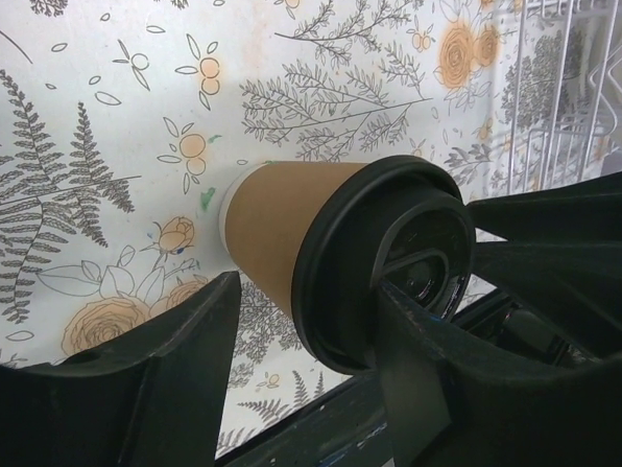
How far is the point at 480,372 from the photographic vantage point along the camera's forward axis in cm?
6.1

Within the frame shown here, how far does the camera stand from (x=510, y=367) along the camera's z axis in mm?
68

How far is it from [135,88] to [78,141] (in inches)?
1.26

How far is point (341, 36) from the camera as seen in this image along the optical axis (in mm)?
231

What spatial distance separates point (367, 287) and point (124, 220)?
11.7cm

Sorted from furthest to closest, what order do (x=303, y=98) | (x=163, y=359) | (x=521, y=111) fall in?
(x=521, y=111), (x=303, y=98), (x=163, y=359)

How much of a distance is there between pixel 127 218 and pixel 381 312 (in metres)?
0.126

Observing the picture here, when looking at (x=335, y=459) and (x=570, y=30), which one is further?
(x=570, y=30)

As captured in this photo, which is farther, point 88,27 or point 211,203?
point 211,203

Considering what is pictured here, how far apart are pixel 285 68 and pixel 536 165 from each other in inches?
13.15

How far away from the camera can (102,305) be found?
0.614 ft

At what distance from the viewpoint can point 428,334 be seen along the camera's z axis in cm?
8.9

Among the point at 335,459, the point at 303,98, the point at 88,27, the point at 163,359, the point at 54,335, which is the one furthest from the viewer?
the point at 335,459

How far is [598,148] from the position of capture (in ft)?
1.708

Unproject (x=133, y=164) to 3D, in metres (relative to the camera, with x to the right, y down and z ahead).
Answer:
(-0.079, -0.030, 0.179)

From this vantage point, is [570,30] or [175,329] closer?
[175,329]

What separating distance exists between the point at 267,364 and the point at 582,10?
0.434 m

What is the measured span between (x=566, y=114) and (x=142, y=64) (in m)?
0.445

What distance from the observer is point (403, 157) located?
5.98 inches

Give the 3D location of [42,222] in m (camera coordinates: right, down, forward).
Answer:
(-0.109, -0.005, 0.163)

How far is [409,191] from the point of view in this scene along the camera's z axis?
0.145 metres

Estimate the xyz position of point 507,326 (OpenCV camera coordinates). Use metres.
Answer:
(0.222, 0.105, 0.462)

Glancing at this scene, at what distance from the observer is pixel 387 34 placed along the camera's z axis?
0.252 meters
